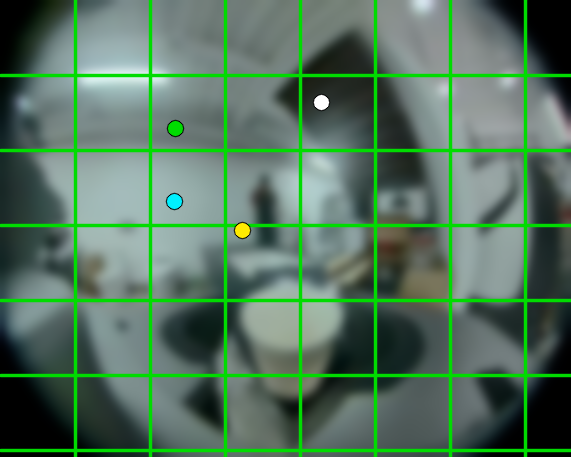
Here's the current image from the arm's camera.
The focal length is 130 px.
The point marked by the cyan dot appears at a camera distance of 180 cm.
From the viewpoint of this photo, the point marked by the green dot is 144 cm away.
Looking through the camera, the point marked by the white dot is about 118 cm away.
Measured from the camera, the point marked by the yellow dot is 242 cm away.
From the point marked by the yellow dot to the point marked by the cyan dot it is 126 cm.
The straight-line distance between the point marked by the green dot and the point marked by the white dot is 209 cm.
